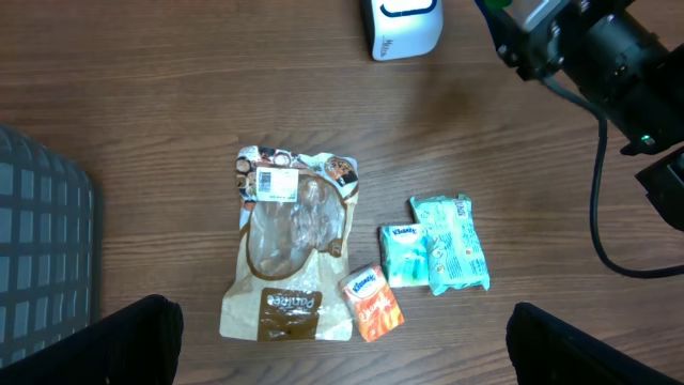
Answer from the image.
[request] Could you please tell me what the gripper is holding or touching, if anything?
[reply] The gripper does not appear to be holding or touching anything.
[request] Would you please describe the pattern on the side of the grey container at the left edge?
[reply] It has a grid pattern of small rectangles.
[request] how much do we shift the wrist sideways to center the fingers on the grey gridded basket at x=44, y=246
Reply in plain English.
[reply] The left/right gap between the gripper fingers and the grey gridded basket at x=44, y=246 measures 261 mm left.
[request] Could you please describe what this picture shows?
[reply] A wooden surface holds a mostly brown and beige bag with a clear window, an orange packet and two teal packets, with a grey gridded basket on the left, a white device at the top, a black robotic device with a cable on the right, and dark gripper fingers at the bottom corners.
